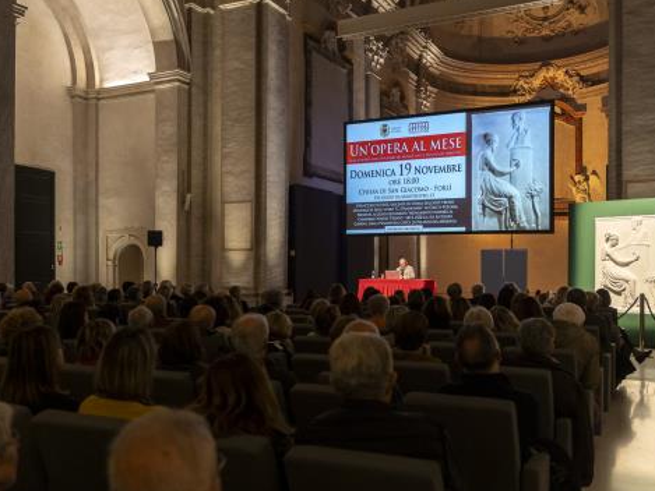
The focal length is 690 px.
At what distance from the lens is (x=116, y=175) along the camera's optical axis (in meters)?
16.2

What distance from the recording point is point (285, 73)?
1361 cm

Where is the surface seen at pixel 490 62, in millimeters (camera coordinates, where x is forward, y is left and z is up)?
(22134, -5210, 5860)

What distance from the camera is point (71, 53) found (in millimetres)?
15828

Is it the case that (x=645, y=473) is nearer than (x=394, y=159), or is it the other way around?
(x=645, y=473)

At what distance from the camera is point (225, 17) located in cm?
1353

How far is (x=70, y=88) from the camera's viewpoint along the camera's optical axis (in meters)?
16.0

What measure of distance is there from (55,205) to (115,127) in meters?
2.30

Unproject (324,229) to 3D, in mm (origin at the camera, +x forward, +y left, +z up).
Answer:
(14847, 62, 346)

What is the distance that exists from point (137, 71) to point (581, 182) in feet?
42.8

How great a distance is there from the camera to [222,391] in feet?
7.08

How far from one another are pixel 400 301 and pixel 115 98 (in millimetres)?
11019

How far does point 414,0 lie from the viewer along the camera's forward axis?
1925 centimetres

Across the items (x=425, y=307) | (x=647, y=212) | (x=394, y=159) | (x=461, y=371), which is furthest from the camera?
(x=394, y=159)

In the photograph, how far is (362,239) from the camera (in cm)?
1624

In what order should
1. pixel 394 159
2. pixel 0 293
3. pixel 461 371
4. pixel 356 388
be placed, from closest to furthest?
pixel 356 388 → pixel 461 371 → pixel 0 293 → pixel 394 159

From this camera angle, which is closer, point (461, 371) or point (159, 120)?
point (461, 371)

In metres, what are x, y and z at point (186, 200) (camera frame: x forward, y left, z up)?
(13.81, 2.84, 0.91)

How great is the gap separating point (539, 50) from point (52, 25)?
14.2 metres

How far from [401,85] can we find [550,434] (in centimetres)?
1745

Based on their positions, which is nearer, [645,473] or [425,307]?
[645,473]

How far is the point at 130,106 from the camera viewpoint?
1606 cm

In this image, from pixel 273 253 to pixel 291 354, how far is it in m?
9.09
